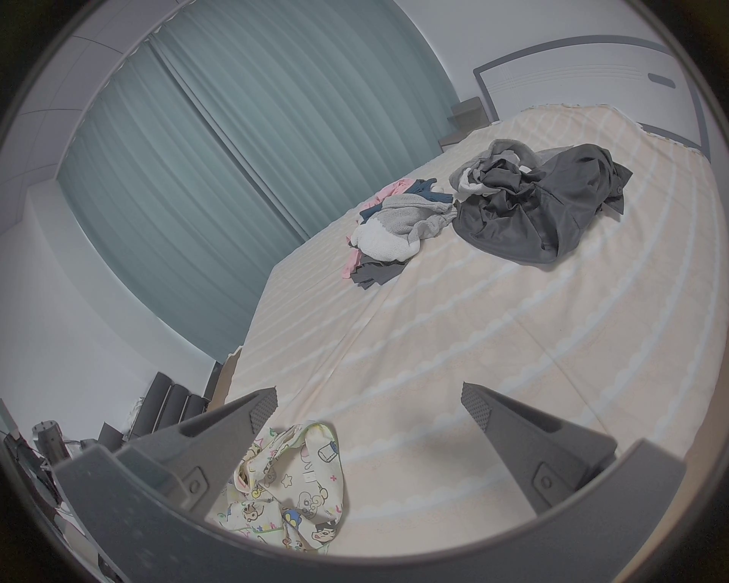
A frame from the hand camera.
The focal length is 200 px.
(1) Please give distance of the surface at (475, 334) from the surface at (506, 388). A rough figure will do.
Solution: 8 cm
(2) What's the camera depth reading for the surface at (517, 342)? A rough figure will do.
Solution: 20 cm
(3) Relative to the camera, is the surface at (475, 334) farther off than the surface at (502, 366)? Reply YES or NO.
Solution: YES
(4) Given the surface at (506, 388) and the surface at (401, 168), return the one closer to the camera.
Solution: The surface at (506, 388)
